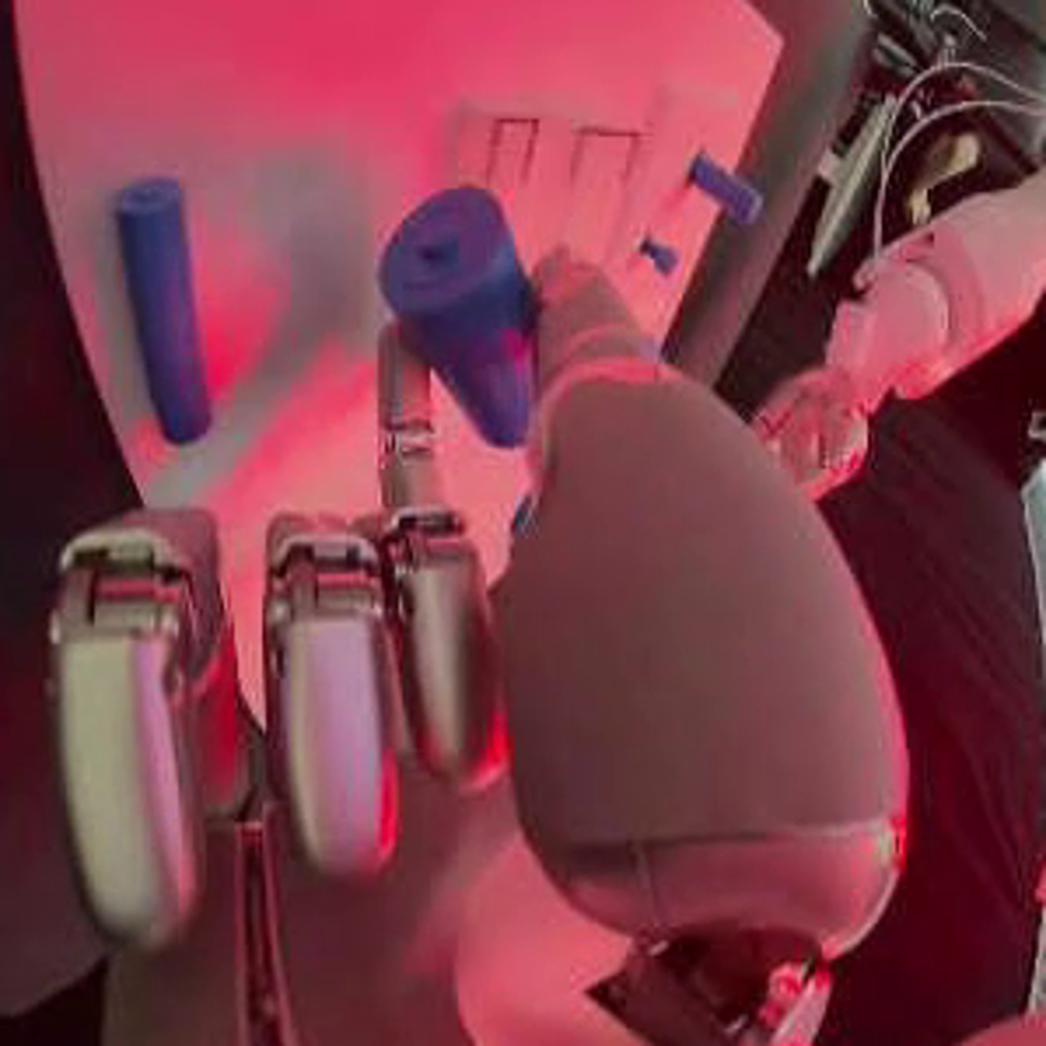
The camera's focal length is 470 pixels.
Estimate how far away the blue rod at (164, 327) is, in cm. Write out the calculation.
Physical size ≈ 4.9 cm
Edge pixels: (145, 180), (180, 443)
Size in pixels = √((180 - 145)² + (443 - 180)²) = 265 px
Depth = focal length × physical size / size in pixels = 470 × 4.9 / 265 = 8.7 cm
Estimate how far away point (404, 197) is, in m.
0.13
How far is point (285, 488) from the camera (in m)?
0.16
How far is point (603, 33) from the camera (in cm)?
14.2
